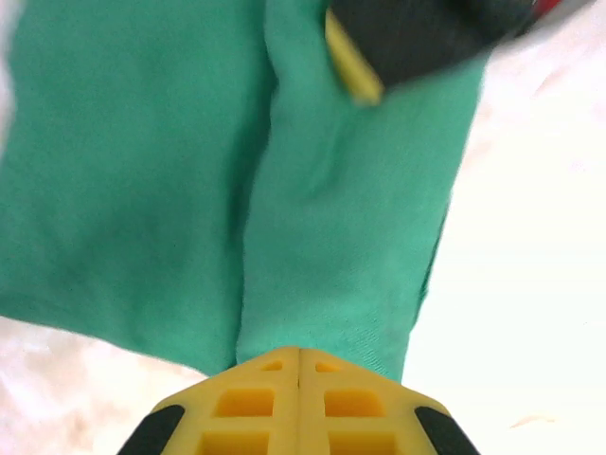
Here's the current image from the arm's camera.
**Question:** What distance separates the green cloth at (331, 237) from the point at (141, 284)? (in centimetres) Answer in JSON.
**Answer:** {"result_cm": 11.5}

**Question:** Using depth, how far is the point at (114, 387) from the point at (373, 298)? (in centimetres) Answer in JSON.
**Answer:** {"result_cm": 18.5}

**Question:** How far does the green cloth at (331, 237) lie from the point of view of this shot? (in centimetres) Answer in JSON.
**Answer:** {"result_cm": 16.5}

